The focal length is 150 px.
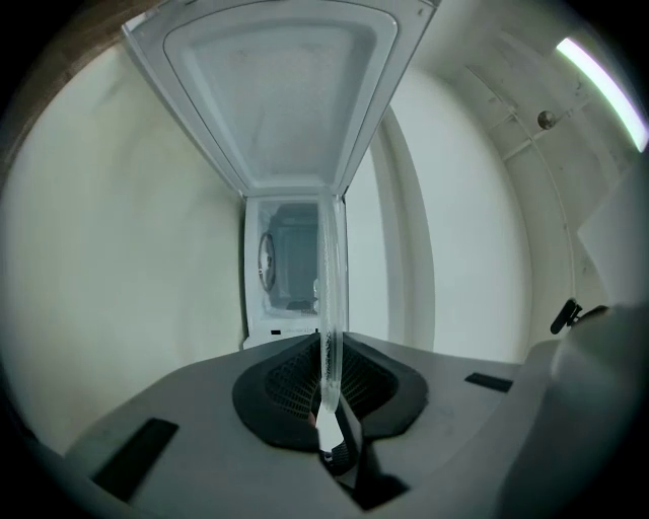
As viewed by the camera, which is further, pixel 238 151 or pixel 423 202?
pixel 423 202

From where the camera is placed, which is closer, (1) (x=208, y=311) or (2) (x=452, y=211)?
(1) (x=208, y=311)

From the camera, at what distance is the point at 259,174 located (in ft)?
0.87

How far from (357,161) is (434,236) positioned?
2.038 feet

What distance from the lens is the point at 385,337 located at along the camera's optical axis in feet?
2.31

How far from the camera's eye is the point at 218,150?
0.18 m

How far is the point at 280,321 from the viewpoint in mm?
328

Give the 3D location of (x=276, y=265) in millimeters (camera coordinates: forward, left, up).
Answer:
(547, 181, -24)

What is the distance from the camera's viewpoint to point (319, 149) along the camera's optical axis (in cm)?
21.5

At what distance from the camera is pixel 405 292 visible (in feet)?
2.46

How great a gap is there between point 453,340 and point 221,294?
3.222 ft

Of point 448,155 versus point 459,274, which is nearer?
point 459,274

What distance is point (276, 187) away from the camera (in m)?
0.30

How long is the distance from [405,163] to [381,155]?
7.20 inches

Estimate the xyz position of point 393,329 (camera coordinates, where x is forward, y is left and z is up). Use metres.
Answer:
(0.718, -0.356, -0.372)

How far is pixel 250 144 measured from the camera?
18.7cm

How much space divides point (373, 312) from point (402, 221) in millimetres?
525

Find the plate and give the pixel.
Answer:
(331,294)
